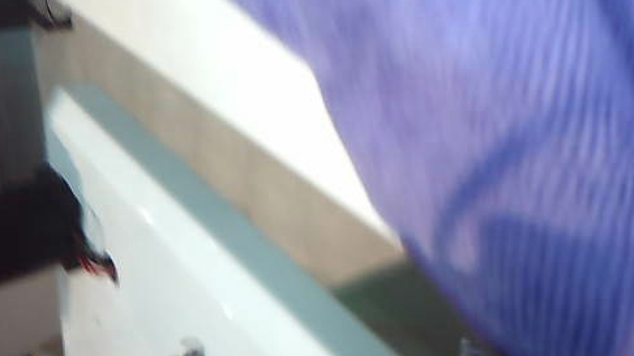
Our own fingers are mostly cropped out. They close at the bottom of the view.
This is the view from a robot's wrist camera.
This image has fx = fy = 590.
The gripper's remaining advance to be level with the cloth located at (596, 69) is 33mm.
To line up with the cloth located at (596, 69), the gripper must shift right.
